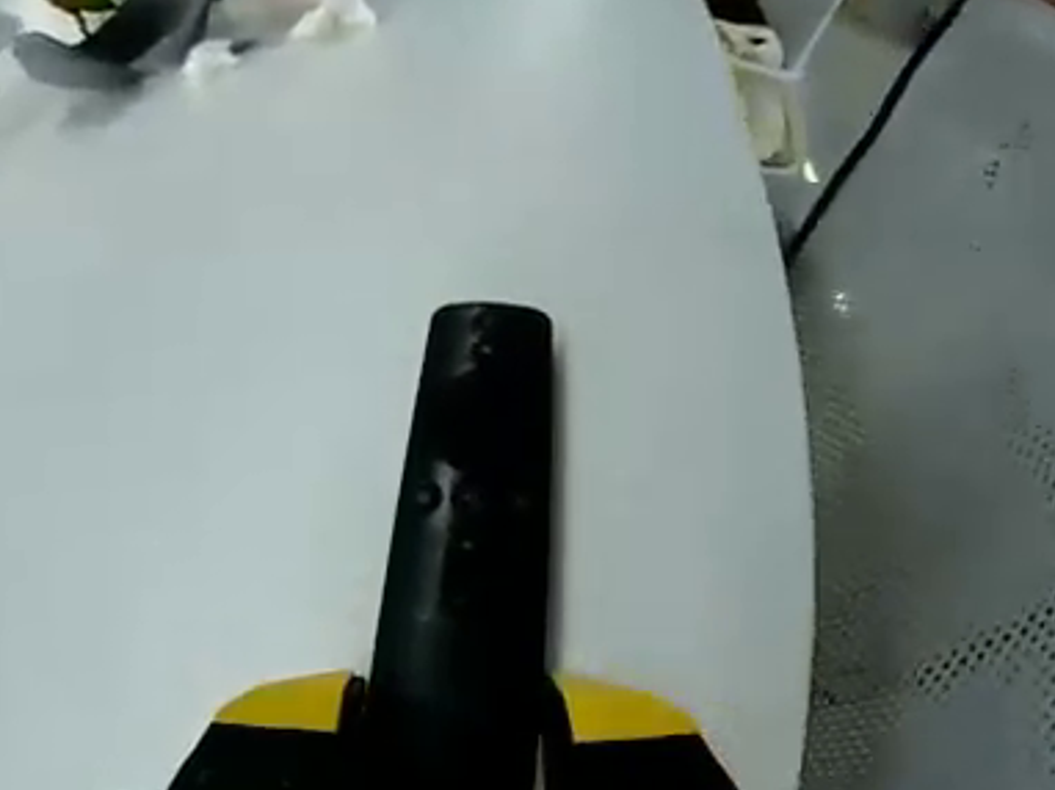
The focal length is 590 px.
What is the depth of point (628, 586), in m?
0.14
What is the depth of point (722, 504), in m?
0.15
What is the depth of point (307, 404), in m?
0.18
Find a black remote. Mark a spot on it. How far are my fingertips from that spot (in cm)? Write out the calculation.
Where the fingertips would meet: at (449, 608), depth: about 12.4 cm
Black remote: at (459, 669), depth: about 10.4 cm
Ahead = object depth - fingertip depth = 10.4 - 12.4 = -2.0 cm
Right of the fingertips: about 0.2 cm
Down from the fingertips: about 0.5 cm
Total distance = sqrt(ahead^2 + right^2 + down^2) = sqrt((-2.0)^2 + 0.2^2 + 0.5^2) = 2.1 cm
